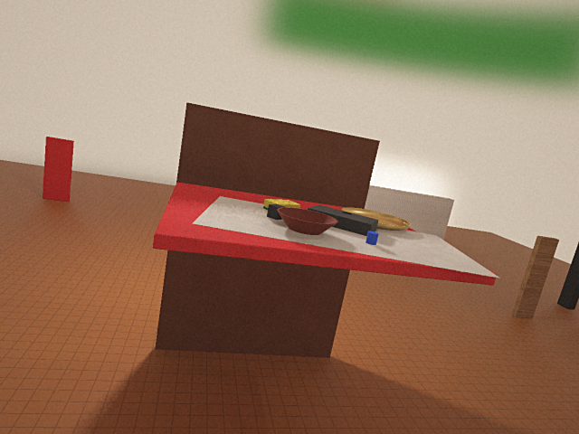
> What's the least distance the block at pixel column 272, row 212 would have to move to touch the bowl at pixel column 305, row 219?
1.5 cm.
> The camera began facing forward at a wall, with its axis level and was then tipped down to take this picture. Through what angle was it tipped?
12°.
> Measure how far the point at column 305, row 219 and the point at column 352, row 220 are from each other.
12.8 cm.
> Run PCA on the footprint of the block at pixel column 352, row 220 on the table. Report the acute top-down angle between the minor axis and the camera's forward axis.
24°.
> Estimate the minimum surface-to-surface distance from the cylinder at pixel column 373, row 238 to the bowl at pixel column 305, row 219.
7.7 cm.
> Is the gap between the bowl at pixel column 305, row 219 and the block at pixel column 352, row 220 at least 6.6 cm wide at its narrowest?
Nope.
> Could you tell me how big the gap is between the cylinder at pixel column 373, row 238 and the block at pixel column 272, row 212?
22.5 cm.
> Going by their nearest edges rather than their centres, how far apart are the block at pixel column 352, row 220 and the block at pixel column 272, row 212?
7.6 cm.
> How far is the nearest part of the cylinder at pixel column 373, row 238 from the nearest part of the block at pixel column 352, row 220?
5.7 cm.
